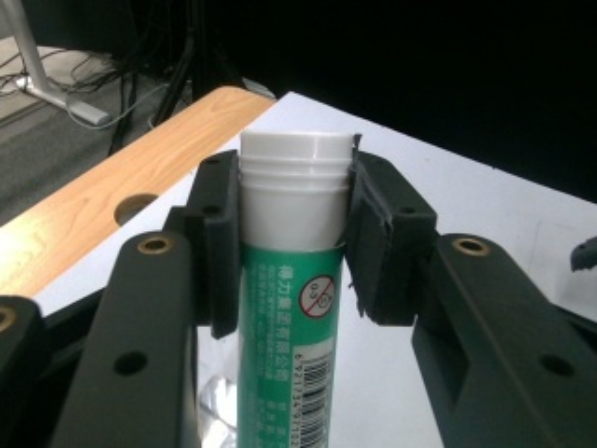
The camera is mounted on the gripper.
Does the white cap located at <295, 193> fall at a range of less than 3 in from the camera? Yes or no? No.
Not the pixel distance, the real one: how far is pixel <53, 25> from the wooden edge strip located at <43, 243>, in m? 1.657 m.
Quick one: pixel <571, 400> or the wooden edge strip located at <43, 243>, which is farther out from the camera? The wooden edge strip located at <43, 243>.
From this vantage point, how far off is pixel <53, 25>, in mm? 1535 mm.
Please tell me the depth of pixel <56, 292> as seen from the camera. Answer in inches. 10.7 in.
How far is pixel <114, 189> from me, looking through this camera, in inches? 15.0 in.
